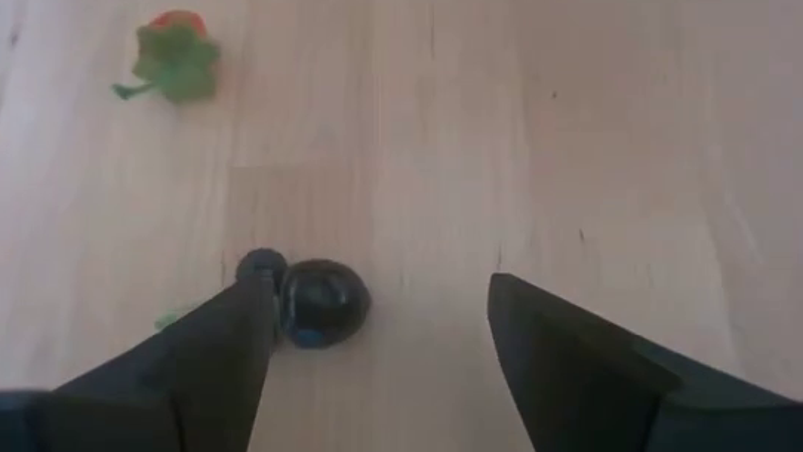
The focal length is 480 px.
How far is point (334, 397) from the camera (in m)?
0.129
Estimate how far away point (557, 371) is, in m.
0.079
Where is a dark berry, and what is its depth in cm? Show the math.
Position in the image: (320, 303)
Endpoints: (324, 260), (324, 347)
Apparent size = 347 − 260 = 87 px
Actual size ≈ 2.3 cm
Depth = focal length × actual size ÷ apparent size = 480 × 2.3 ÷ 87 = 12.7 cm
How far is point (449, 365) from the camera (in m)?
0.127
